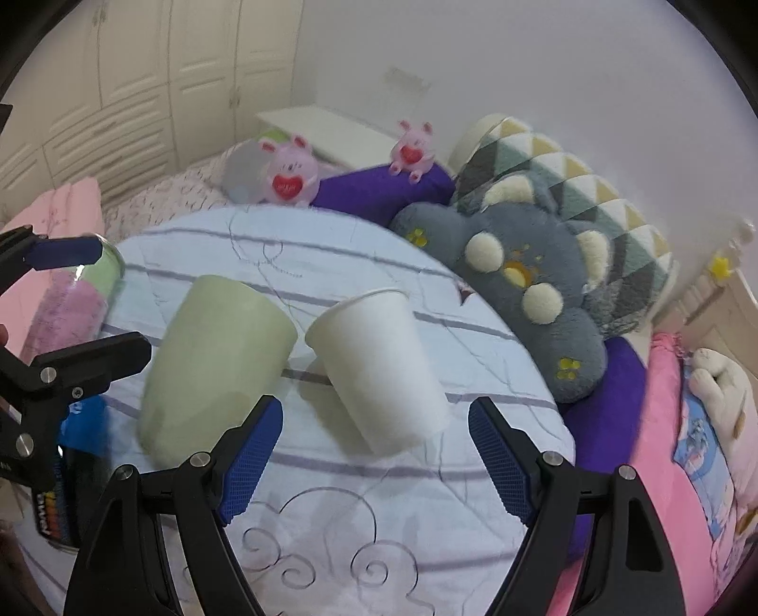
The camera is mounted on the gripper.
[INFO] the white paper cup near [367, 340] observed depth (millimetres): 160
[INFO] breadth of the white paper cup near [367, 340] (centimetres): 5.7
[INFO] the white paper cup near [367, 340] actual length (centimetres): 8.8
